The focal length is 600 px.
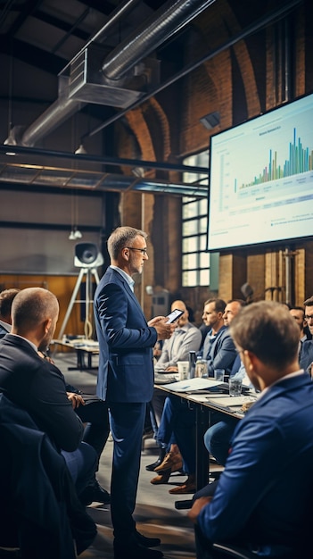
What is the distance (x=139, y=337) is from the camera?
293 centimetres

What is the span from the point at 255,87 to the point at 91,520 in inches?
290

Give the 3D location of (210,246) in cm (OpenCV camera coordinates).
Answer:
(51, -31, 561)

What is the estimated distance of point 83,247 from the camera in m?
12.5

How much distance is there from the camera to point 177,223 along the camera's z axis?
11758mm

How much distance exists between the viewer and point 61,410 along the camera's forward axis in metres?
2.15

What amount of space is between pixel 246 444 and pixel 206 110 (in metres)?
9.71

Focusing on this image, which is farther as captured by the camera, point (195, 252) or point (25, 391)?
point (195, 252)

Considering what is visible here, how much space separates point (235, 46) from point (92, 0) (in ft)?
7.88

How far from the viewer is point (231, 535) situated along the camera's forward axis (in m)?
1.53

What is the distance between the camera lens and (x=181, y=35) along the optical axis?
418 inches

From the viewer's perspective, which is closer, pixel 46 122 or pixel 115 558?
pixel 115 558

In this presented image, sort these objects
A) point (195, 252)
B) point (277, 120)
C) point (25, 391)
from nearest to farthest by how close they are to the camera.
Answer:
point (25, 391)
point (277, 120)
point (195, 252)

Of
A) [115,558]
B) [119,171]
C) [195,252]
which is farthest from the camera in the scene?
[119,171]

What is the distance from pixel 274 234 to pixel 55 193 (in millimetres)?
9852

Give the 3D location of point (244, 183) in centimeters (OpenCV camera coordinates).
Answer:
(76, -83, 515)

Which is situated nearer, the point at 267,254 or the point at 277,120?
the point at 277,120

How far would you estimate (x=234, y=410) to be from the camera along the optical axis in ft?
9.66

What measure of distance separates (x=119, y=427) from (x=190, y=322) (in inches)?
130

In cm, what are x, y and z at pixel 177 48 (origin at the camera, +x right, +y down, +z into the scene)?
(38, -429, 1111)

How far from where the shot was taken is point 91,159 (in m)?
7.80

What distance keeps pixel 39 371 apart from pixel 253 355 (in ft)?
2.89

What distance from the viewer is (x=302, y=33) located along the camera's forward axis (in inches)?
297
